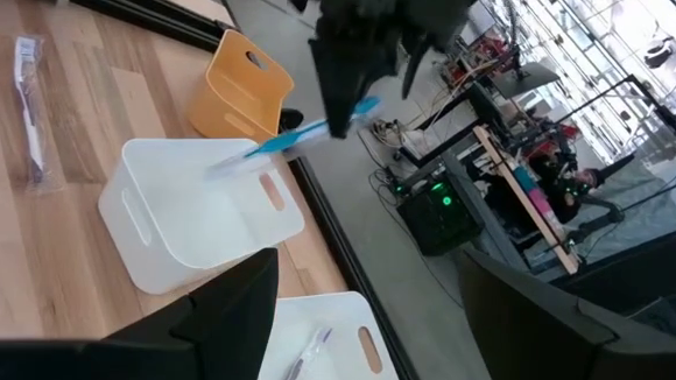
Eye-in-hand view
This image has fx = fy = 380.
**Give me the depth of the spot at pixel 209,227. [centimeters] Spell it out.**
Forty-six centimetres

**How far away from the viewer does the spot at pixel 579,30 sit in centimeters? Spell it out.**
Three hundred eighty-five centimetres

**How far back from the lens is the spot at pixel 150,20 in centimeters? Spell it out.**
Fifty-nine centimetres

**please estimate depth for the spot at pixel 486,127
[centimeters] Spell it out.**
Three hundred thirty-nine centimetres

**Work out how far the spot at pixel 486,127 is from the spot at pixel 262,63. [centimeters] Spell it out.**
Three hundred twelve centimetres

**Out of the spot at pixel 262,63 and the spot at pixel 240,345, which is closer in?**
The spot at pixel 240,345

**What is the true 3D distance from the spot at pixel 209,227 to the spot at pixel 150,20 in centimeters? Spell it out.**
Thirty-six centimetres

**Quick one: depth of the spot at pixel 243,13 in centimeters? Spell it out.**
Three hundred twenty-two centimetres

